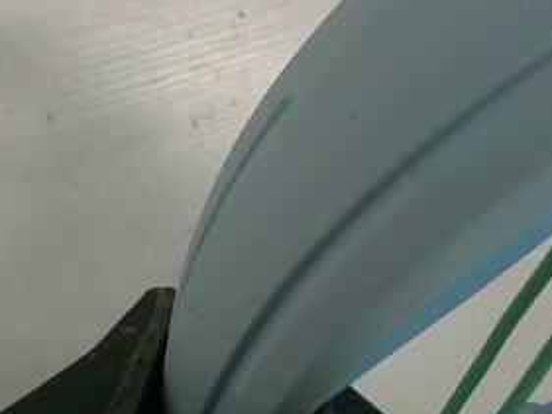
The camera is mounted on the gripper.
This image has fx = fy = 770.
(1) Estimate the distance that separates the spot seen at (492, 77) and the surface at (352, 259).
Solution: They're about 1.9 cm apart.
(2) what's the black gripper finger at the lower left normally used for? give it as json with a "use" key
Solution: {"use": "grasping objects"}
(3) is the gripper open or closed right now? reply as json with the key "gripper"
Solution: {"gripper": "open"}
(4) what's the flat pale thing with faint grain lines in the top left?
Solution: a light wood-look surface
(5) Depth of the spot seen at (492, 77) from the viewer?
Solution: It's roughly 6.2 cm from the lens.
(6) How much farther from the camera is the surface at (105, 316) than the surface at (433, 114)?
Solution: That's about 28.2 cm.
